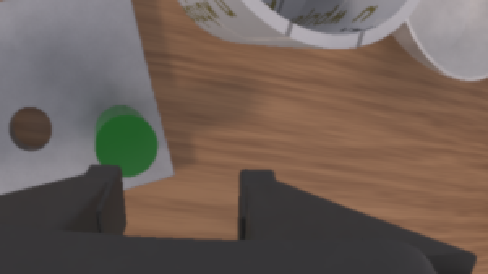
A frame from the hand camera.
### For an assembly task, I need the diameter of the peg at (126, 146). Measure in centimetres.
2.4 cm

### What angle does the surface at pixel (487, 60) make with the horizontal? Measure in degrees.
76 degrees

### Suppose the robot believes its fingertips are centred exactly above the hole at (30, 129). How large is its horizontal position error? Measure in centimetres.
4.9 cm

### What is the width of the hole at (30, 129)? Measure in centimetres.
2.1 cm

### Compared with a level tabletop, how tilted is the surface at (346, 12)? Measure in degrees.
87 degrees

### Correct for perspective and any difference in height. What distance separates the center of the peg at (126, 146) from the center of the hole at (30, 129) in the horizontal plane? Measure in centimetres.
4.2 cm

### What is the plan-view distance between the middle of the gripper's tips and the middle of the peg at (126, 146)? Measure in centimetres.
0.7 cm

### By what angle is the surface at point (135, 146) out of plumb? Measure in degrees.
90 degrees

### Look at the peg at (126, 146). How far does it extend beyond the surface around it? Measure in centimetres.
3.8 cm

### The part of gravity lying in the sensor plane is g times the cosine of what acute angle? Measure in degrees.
69 degrees

